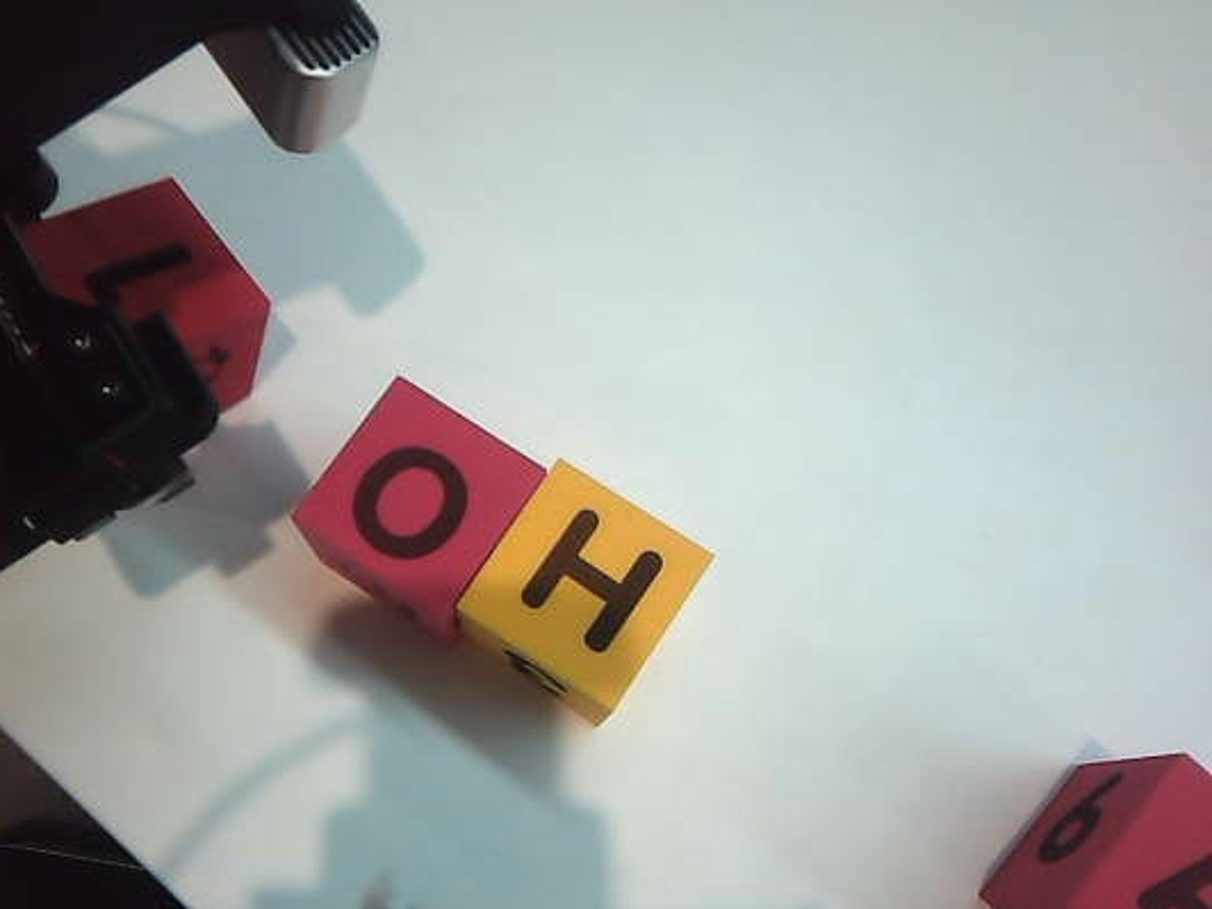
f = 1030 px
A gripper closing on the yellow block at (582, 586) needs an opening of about 1.9 in.
